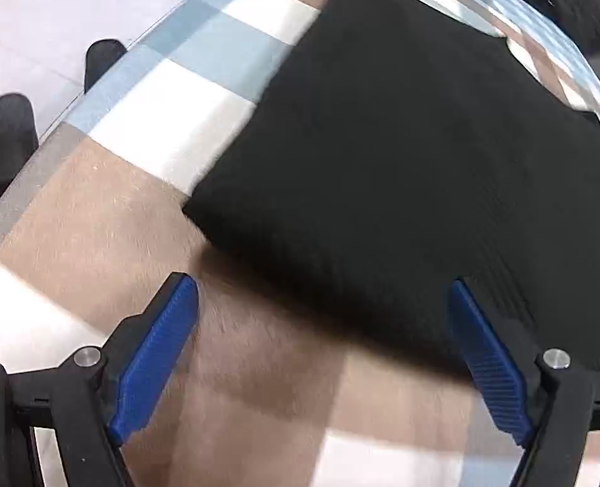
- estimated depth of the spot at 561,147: 27.1 centimetres.
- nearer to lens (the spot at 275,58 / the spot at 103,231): The spot at 103,231.
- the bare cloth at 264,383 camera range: 12.6 centimetres.
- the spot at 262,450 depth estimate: 11.4 centimetres.
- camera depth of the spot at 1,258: 10.3 centimetres.
